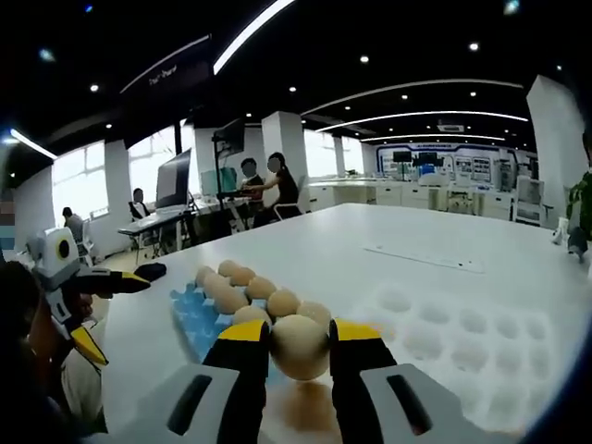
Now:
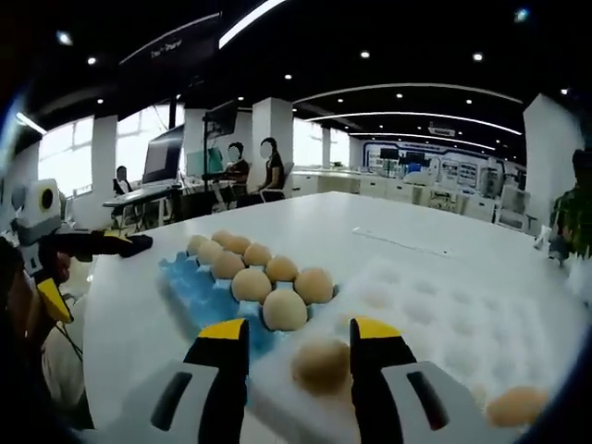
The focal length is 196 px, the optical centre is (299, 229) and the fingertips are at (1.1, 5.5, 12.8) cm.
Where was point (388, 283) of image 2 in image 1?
[396, 308]
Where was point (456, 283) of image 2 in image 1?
[468, 301]
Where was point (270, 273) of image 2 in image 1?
[271, 309]
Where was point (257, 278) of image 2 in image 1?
[257, 315]
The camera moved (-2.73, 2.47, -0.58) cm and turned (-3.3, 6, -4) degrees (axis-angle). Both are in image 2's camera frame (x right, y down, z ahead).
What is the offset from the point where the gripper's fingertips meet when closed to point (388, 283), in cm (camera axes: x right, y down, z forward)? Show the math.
Match in image 1: (396, 308)
Lens distortion: too large to triangulate
Depth ≈ 21.0 cm
Right of the camera ≈ 10.7 cm
Down from the camera ≈ 6.4 cm
Offset = (right, down, depth) - fingertips = (10.7, 6.4, 21.0) - (1.1, 5.5, 12.8) = (9.6, 0.9, 8.2) cm
Between the fingers? no
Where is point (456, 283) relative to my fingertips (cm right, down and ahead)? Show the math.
Match in image 1: (468, 301)
Lens distortion: too large to triangulate
Depth ≈ 19.0 cm
Right of the camera ≈ 20.9 cm
Down from the camera ≈ 7.2 cm
Offset = (right, down, depth) - fingertips = (20.9, 7.2, 19.0) - (1.1, 5.5, 12.8) = (19.8, 1.7, 6.2) cm
Between the fingers? no
